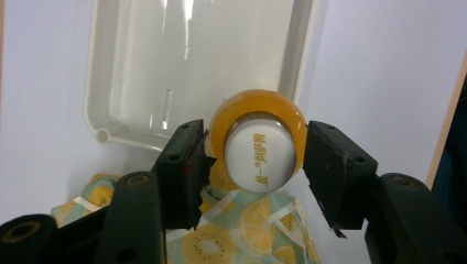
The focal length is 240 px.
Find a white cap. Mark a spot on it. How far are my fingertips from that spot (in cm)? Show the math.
Where the fingertips would meet: pixel (253, 148), depth ≈ 11.4 cm
White cap: pixel (260, 149), depth ≈ 9.4 cm
Forward = object depth − fingertip depth = 9.4 − 11.4 = -2.0 cm
Right of the fingertips ≈ 0.1 cm
Down from the fingertips ≈ -0.1 cm
Distance = √(forward² + right² + down²) = √((-2.0)² + 0.1² + (-0.1)²) = 2.0 cm
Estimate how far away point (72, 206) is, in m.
0.232
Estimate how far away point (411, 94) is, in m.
0.245
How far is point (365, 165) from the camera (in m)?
0.072
